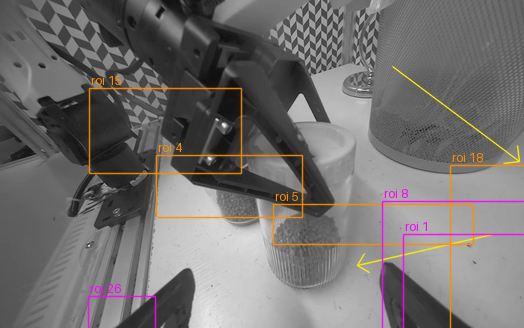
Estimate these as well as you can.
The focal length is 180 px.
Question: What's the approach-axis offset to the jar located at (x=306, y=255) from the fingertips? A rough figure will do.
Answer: 4 cm

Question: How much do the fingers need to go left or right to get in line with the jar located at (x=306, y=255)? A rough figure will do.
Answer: right: 2 cm

